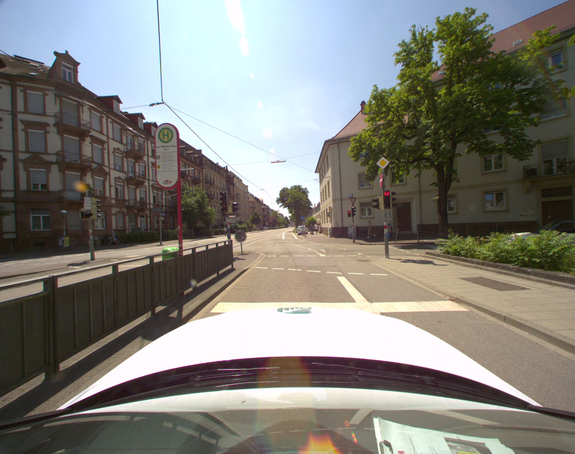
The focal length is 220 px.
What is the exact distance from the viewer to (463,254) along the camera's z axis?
7.80m

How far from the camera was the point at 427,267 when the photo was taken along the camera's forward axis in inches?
290

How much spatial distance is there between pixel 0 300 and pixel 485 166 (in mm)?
26419

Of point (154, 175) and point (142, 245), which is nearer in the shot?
point (154, 175)

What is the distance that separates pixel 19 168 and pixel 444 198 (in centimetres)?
3656

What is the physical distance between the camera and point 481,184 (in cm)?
1728

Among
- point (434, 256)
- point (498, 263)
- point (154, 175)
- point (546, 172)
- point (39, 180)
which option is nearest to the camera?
point (154, 175)

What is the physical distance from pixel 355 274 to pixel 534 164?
18379mm

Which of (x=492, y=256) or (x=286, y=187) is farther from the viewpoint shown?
(x=286, y=187)

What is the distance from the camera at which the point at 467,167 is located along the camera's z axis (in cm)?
1782

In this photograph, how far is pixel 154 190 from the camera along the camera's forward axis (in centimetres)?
3349

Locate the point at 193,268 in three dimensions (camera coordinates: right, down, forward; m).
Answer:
(-2.26, 0.97, 4.94)

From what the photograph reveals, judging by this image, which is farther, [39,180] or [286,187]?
[286,187]

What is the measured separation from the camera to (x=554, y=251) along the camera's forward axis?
5397mm

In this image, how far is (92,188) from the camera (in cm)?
2335

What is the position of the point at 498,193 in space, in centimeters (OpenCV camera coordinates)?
(1651, -256, 1716)

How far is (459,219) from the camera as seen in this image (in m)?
18.2

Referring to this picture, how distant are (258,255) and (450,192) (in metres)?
17.5

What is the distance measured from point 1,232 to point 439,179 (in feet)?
122

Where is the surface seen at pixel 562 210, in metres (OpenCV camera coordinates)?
(18.56, -1.06, 14.77)

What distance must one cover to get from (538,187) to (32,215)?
1663 inches

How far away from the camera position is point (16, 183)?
19710 mm

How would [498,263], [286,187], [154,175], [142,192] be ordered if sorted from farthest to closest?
[286,187] > [142,192] > [498,263] > [154,175]
